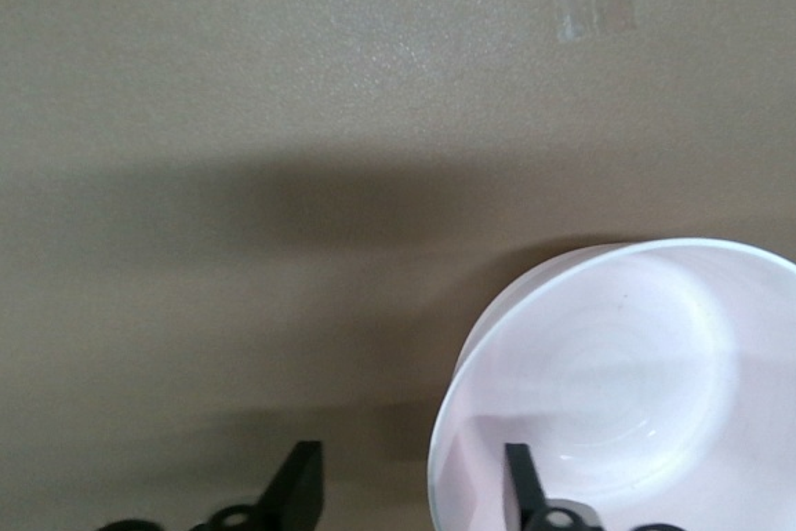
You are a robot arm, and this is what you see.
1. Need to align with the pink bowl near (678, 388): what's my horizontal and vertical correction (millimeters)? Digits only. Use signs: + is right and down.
86, -22
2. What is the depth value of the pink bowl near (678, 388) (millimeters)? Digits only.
173
